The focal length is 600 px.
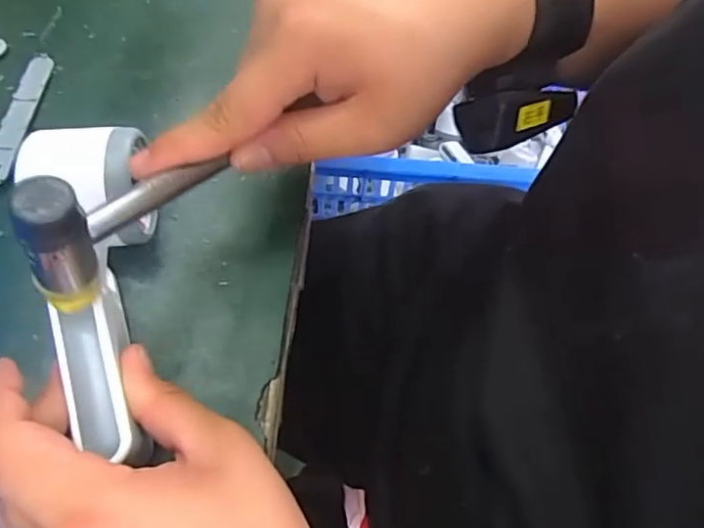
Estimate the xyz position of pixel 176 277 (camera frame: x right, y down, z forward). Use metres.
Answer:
(-0.093, 0.007, 0.313)

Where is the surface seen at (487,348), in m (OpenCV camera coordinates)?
(0.069, 0.043, 0.309)

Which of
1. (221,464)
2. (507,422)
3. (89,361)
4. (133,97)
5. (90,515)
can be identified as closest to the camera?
(90,515)

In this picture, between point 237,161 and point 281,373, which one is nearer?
point 237,161

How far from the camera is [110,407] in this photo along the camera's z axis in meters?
0.24

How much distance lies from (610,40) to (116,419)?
289 millimetres

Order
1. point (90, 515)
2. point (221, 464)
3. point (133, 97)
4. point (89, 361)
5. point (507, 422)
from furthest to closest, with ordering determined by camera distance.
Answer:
point (133, 97) > point (507, 422) > point (89, 361) > point (221, 464) > point (90, 515)

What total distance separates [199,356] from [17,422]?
0.10 m

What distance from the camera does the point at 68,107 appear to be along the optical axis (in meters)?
0.35

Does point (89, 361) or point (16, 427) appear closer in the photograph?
point (16, 427)

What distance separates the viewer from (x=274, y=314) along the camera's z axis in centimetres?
30.8

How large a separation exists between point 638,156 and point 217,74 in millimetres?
241

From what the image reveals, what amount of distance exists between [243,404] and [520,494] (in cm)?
13.3

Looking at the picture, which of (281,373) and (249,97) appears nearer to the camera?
(249,97)

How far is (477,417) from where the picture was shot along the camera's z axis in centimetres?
30.3

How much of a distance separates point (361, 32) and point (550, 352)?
0.16 m

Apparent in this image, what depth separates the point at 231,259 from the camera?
31.8cm

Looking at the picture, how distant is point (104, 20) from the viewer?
38.1 cm

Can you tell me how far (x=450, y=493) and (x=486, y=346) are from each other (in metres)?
0.08

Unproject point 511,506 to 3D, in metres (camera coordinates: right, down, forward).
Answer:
(0.072, 0.109, 0.273)

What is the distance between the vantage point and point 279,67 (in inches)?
9.45

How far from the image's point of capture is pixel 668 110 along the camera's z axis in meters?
0.23

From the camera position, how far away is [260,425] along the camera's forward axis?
0.932ft
